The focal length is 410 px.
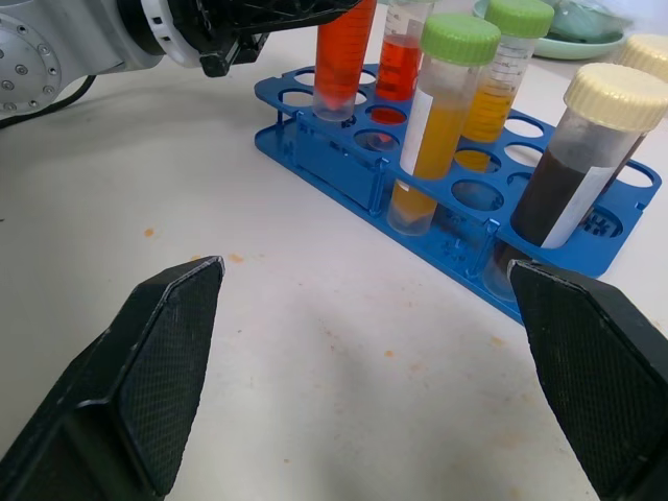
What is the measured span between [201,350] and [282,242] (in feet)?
0.56

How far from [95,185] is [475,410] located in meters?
0.27

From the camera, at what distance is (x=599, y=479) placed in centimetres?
6.7

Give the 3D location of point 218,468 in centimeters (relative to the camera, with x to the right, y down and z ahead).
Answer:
(-4.5, 8.8, 16.3)

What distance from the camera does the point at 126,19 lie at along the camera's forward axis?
0.773ft

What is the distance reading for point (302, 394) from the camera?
0.613ft

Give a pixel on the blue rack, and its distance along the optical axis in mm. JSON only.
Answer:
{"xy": [438, 223], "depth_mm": 265}

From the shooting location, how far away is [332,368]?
197 millimetres

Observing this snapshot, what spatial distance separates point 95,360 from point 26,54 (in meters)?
0.25

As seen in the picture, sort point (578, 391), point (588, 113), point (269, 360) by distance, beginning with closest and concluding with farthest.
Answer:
point (578, 391) < point (588, 113) < point (269, 360)

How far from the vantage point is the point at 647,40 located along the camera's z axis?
0.19 metres

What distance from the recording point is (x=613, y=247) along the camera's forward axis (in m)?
0.21

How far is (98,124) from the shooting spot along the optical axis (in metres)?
0.32

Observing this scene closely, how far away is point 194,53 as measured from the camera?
23.7 centimetres

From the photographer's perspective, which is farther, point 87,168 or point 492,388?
point 87,168

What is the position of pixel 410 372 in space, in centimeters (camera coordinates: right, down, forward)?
(3.8, 5.9, 19.7)

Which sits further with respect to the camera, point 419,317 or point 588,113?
point 419,317
